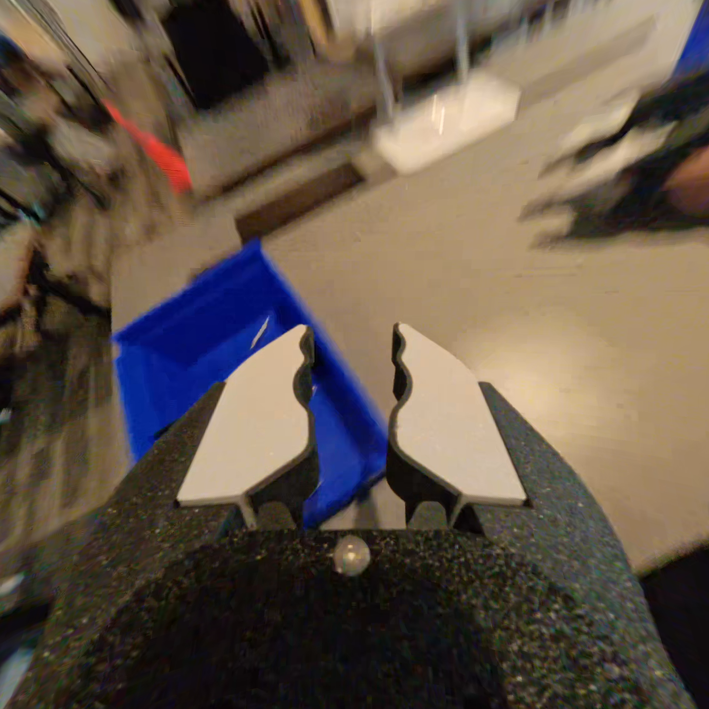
the blue bin at (199, 345) or the blurred white fixture at (445, 122) in front:
The blue bin.
depth diff the spot at pixel (144, 218) - the spot at pixel (505, 418):
281.3 cm.
the spot at pixel (240, 361) distance from lens:
42.0 cm.
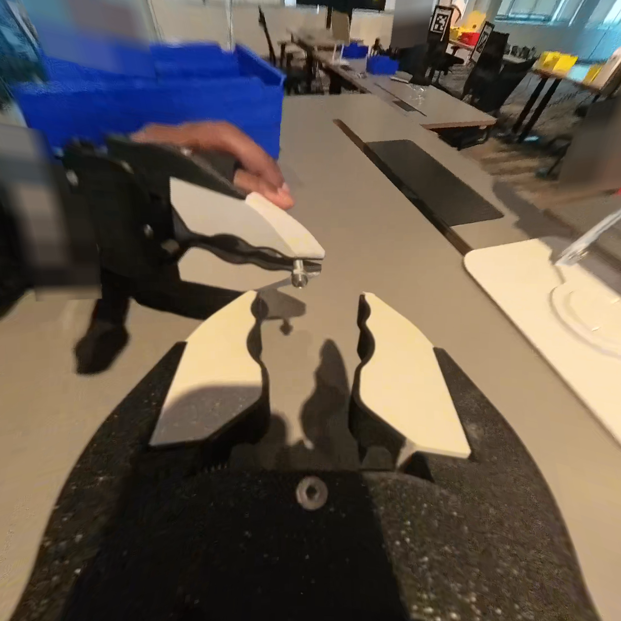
the grey table at (336, 168) or the white board at (524, 302) in front:
The white board.
depth diff the spot at pixel (340, 9) - the black mat at (433, 181):
222.0 cm.
the spot at pixel (238, 361) distance from lens:
8.2 cm.
